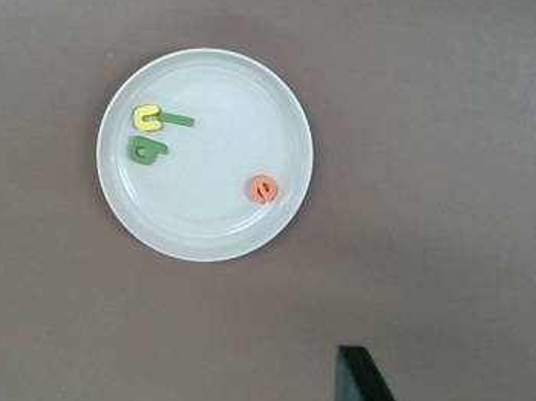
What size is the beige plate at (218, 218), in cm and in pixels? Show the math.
Actual size ≈ 20.1 cm
Edges: (128, 231), (281, 78)
Size in the image = √((281 − 128)² + (231 − 78)²) = 216 px
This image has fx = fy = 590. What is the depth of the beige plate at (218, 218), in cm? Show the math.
Depth = focal length × actual size / size in the image = 590 × 20.1 / 216 = 54.9 cm
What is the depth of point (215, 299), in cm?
58.6
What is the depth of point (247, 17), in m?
0.549
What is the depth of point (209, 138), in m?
0.560
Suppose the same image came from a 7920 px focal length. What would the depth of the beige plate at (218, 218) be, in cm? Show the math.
Depth = focal length × actual size / size in the image = 7920 × 20.1 / 216 = 737.0 cm
